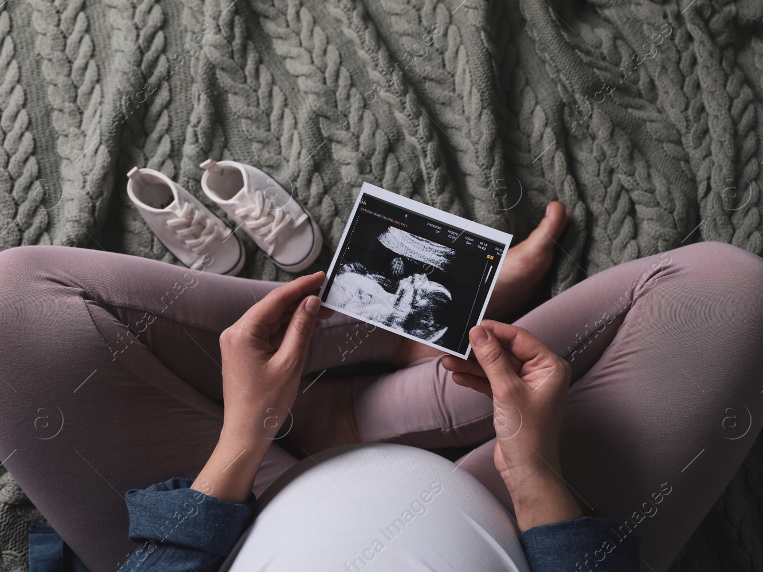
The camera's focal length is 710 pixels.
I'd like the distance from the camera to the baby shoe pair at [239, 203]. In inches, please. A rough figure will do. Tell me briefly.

The camera is 22in from the baby shoe pair at [239, 203].

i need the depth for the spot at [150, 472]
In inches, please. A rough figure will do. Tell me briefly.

Close to 18in.

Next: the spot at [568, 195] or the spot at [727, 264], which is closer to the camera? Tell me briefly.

The spot at [727, 264] is closest.

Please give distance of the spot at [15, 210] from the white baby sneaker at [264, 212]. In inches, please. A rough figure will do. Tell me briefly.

I'd say 8in.

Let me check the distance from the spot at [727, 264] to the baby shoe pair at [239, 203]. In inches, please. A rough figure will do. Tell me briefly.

~14in

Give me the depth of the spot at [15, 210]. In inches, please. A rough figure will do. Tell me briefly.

I'd say 22in.

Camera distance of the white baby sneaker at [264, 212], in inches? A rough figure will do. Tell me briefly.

Looks like 22in.

